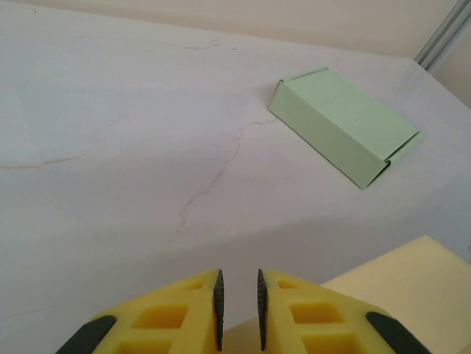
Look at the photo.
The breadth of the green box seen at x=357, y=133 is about 147 millimetres.
